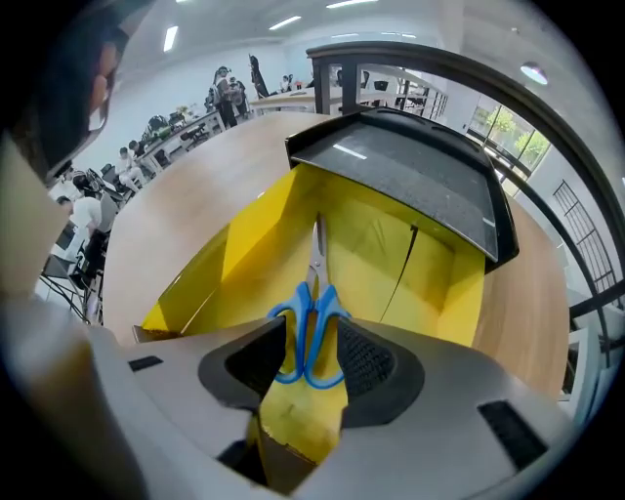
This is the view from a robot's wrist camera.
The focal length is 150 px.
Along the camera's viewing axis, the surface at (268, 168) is 9.7 inches out.
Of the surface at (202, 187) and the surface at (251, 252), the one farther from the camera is the surface at (202, 187).
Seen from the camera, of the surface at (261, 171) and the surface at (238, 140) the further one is the surface at (238, 140).
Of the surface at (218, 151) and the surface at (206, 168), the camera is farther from the surface at (218, 151).
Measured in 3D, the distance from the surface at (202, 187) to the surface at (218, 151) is 7.3 inches.
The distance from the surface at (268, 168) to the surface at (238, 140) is 10.1 inches.
